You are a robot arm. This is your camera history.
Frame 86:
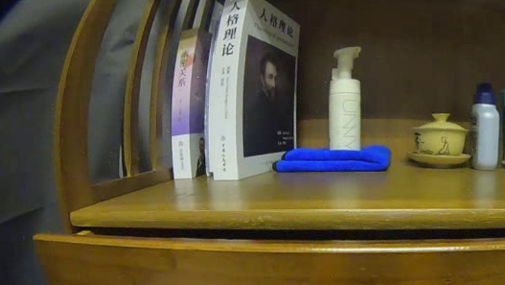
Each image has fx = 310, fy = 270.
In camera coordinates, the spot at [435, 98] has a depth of 18 in.
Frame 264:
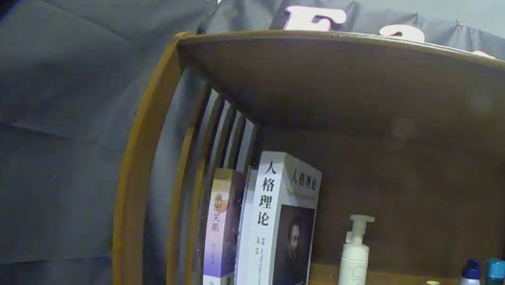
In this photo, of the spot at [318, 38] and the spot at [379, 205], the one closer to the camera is the spot at [318, 38].
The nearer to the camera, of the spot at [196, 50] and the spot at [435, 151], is the spot at [196, 50].
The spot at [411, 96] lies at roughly 14 in from the camera.
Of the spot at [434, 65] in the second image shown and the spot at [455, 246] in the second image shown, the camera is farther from the spot at [455, 246] in the second image shown.
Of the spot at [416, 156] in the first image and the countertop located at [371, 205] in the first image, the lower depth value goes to the countertop located at [371, 205] in the first image.
